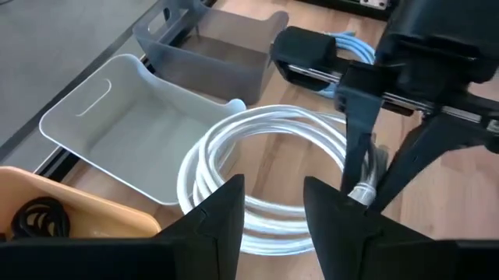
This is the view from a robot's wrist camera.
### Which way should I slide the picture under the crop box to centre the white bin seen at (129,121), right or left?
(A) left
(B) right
(B)

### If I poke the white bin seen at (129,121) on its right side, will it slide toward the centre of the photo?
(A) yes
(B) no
(B)

